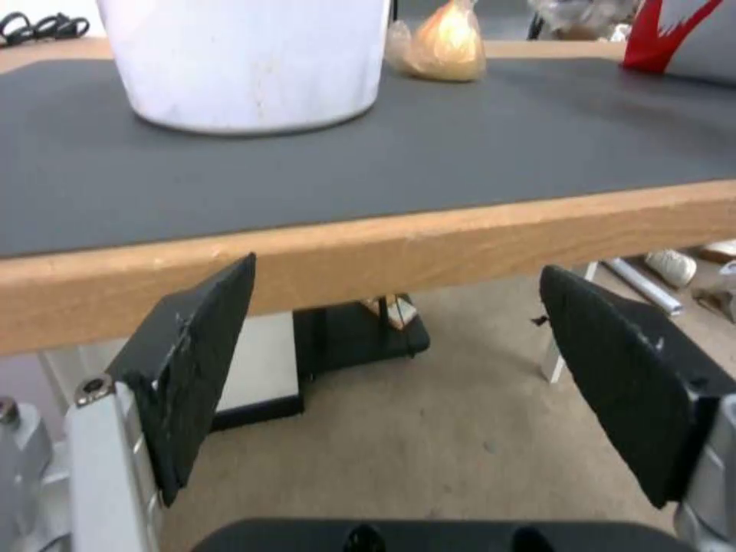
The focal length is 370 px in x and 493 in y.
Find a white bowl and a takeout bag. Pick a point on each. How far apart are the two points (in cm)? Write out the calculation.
White bowl: at (208, 66), depth ≈ 20.2 cm
Takeout bag: at (681, 37), depth ≈ 44.5 cm
Offset in the image plane ≈ 48.4 cm
Depth offset = 44.5 − 20.2 = 24.3 cm
Straight-line distance = √(offset in the image plane² + depth offset²) = √(48.4² + 24.3²) = 54.2 cm
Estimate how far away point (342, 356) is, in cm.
118.9
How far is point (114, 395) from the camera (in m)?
0.070
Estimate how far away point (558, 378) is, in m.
1.203
